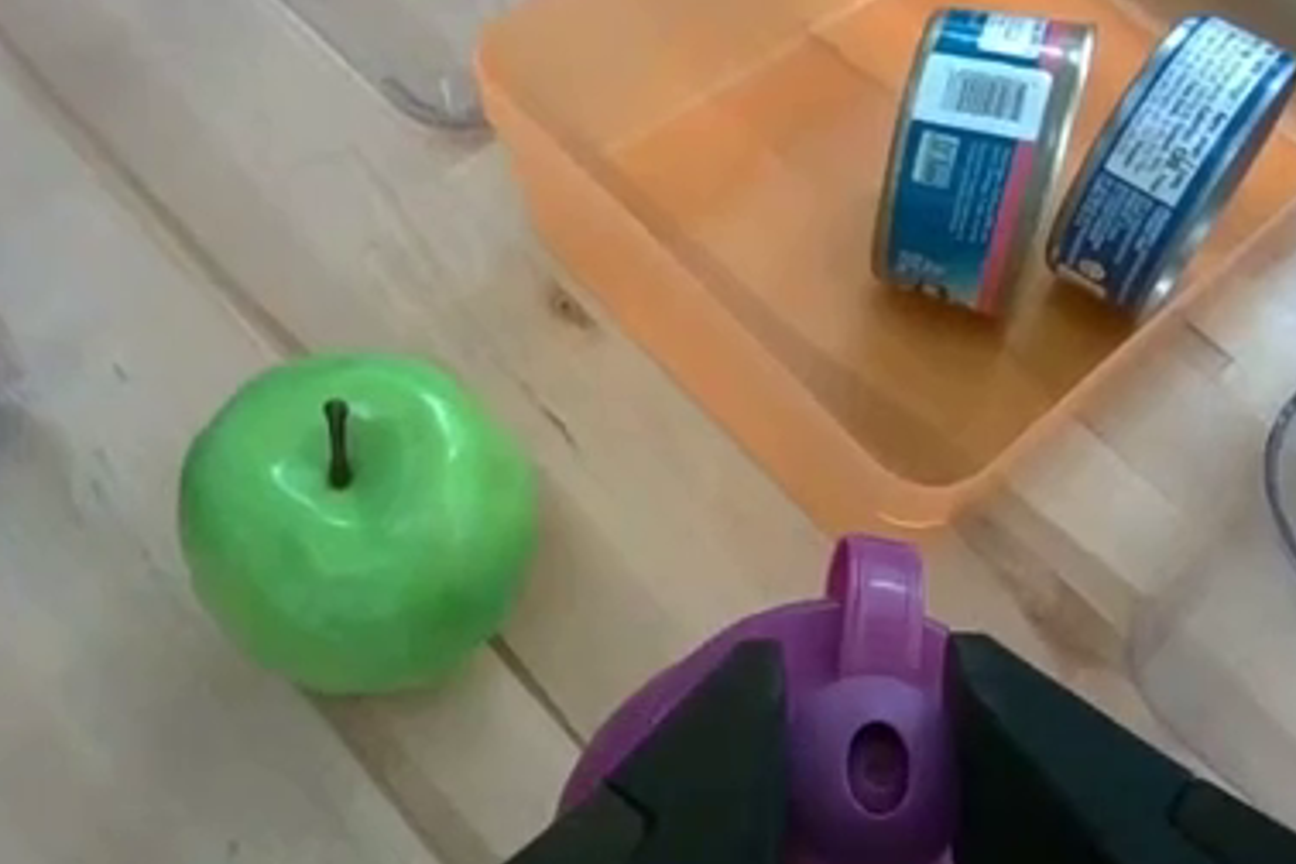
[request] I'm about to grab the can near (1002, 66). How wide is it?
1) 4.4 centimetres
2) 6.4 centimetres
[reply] 1
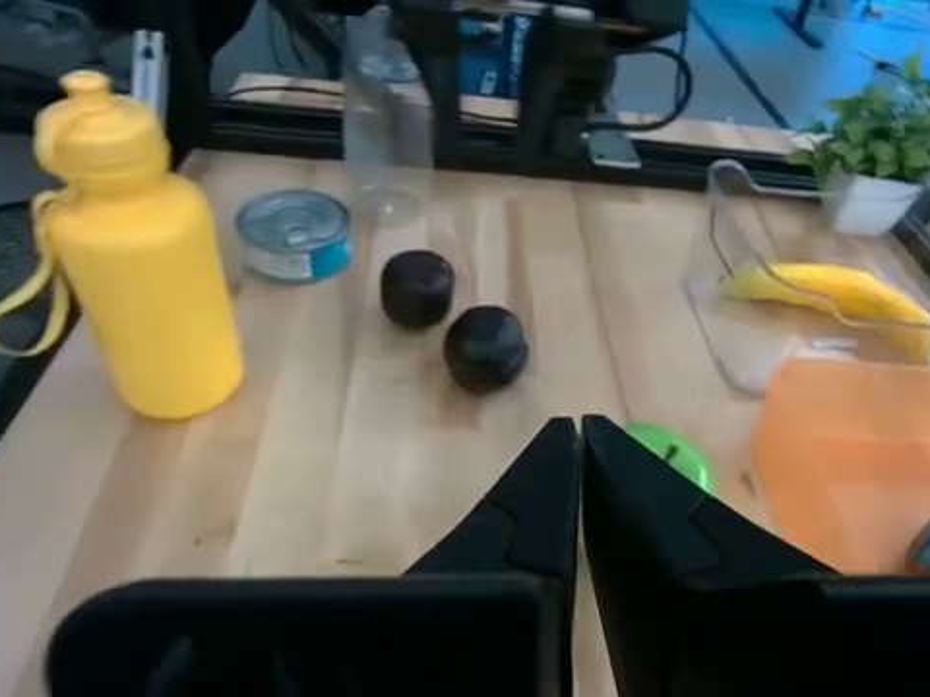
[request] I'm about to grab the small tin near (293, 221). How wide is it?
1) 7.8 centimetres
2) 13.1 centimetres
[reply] 1
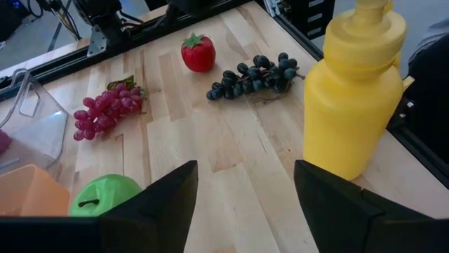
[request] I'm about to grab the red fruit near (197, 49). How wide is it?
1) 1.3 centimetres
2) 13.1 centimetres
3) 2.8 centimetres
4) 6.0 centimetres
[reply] 4
